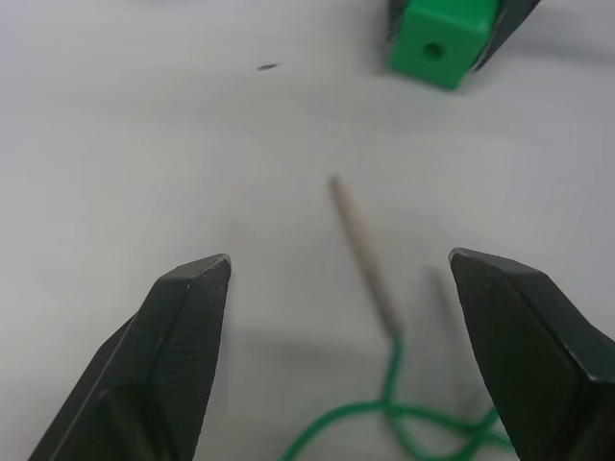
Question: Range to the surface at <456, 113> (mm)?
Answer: Maybe 136mm.

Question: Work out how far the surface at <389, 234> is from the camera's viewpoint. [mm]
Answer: About 115mm.

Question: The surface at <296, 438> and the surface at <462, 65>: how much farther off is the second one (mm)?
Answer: The surface at <462, 65> sits 36mm further back.

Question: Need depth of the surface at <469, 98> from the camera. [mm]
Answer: I'd say 139mm.

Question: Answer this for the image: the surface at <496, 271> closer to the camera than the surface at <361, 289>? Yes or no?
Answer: yes

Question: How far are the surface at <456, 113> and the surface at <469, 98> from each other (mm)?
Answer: ~10mm

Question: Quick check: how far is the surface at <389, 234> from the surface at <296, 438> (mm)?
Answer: Somewhere around 61mm.

